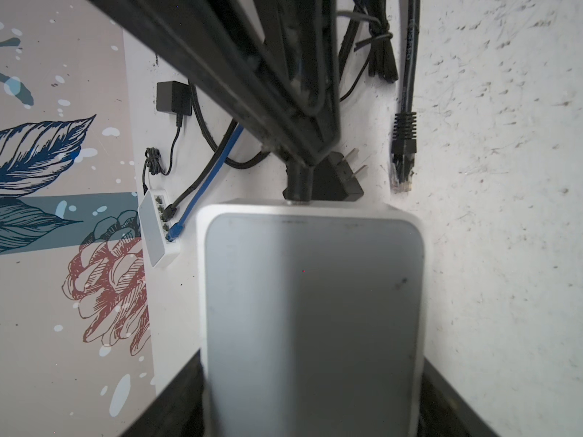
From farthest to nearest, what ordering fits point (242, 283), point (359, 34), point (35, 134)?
point (35, 134), point (359, 34), point (242, 283)

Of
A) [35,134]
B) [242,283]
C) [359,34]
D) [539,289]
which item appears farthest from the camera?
[35,134]

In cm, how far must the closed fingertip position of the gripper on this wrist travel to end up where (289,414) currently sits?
2.0

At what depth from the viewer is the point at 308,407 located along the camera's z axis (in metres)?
0.077

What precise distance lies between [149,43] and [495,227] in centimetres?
16.2

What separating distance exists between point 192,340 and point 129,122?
0.428 meters

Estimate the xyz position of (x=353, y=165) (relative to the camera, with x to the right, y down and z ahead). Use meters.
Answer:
(0.046, -0.037, 0.177)

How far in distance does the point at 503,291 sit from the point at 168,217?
384 mm

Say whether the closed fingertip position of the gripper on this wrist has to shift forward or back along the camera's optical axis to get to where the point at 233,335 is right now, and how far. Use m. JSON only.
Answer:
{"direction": "back", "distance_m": 0.018}

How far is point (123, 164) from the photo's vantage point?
0.518 metres

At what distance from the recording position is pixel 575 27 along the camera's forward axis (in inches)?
3.90

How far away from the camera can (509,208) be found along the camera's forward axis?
0.119 metres

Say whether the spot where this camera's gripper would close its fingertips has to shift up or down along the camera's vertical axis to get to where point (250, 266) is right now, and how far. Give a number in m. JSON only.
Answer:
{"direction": "up", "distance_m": 0.036}

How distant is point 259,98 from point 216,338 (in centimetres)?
6.6

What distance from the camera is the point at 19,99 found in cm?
42.7

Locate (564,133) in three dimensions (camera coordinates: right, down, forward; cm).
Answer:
(12.5, -3.7, 10.4)

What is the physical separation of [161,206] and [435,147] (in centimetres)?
37.8

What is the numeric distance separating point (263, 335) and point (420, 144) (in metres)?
0.135

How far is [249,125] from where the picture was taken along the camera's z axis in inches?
2.85

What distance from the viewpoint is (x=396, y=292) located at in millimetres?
69

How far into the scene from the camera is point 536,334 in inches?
4.59

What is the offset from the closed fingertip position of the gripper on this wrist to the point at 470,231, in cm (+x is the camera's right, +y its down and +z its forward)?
(9.5, -4.2, 3.6)

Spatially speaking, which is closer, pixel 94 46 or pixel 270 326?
pixel 270 326

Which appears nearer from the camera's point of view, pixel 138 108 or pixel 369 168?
pixel 369 168

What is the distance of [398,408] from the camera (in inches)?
2.89

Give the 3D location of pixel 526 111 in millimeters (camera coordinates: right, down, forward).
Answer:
(115, -49, 112)
